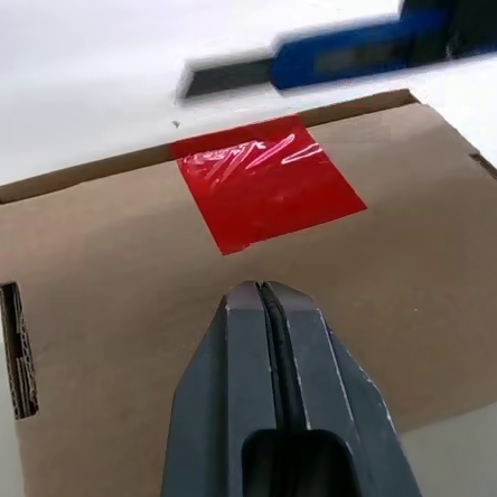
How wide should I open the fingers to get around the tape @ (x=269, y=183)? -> That'd be about 4.7 cm.
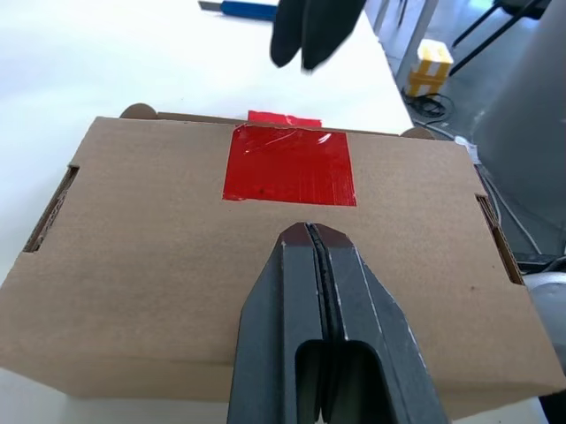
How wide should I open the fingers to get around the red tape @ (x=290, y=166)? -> That'd be about 4.5 cm.
